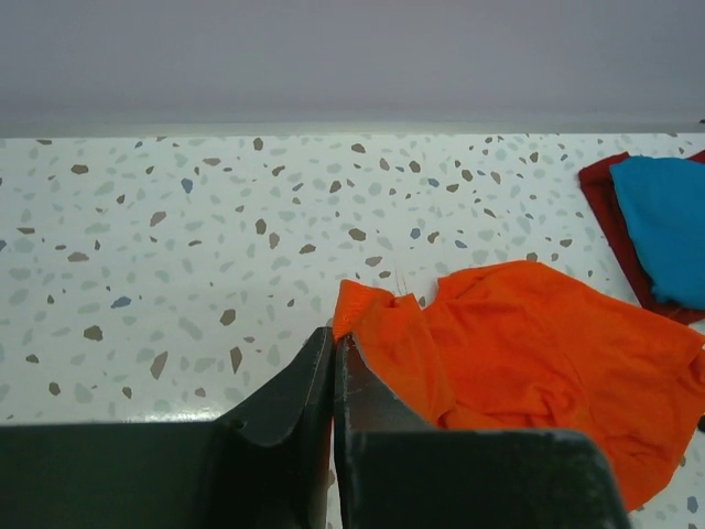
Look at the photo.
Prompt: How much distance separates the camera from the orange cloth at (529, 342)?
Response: approximately 464 mm

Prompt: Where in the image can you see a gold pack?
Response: I can't see the gold pack here.

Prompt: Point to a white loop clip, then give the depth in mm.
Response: I can't tell, because I don't see any white loop clip.

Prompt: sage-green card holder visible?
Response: no

